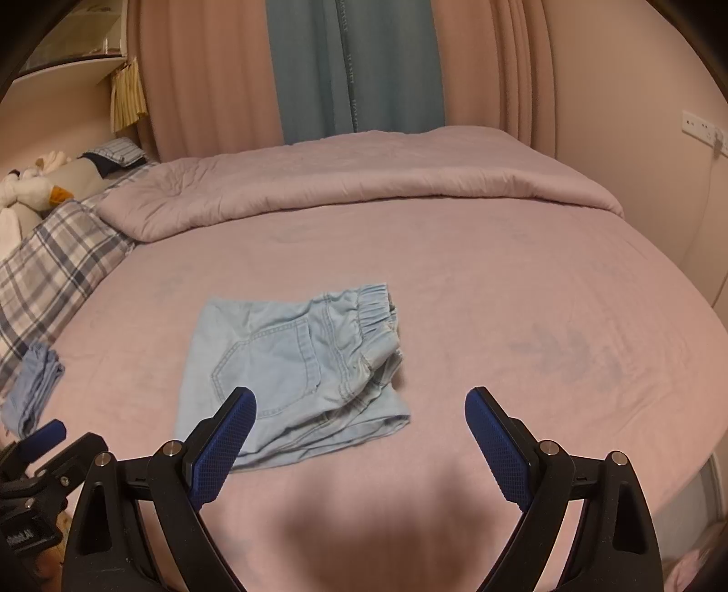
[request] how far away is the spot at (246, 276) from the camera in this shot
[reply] Close to 0.431 meters.
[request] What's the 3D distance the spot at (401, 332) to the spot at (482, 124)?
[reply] 1.309 meters or so.
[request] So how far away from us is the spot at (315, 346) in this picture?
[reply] Looks like 0.261 meters.
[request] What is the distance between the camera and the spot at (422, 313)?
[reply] Estimated at 0.322 meters.
